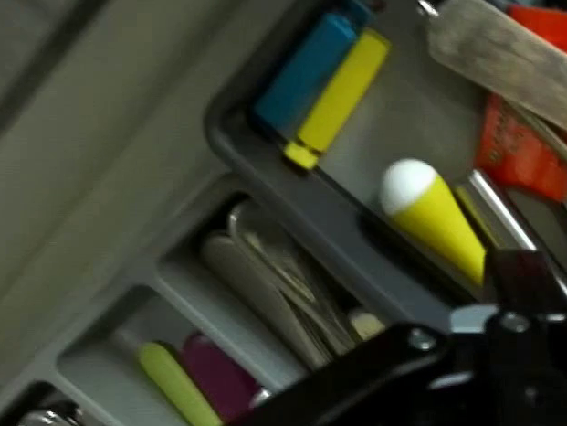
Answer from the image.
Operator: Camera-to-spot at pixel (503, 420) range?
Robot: 0.089 metres
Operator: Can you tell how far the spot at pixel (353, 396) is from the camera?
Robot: 0.104 metres
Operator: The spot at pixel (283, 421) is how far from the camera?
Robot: 0.099 metres
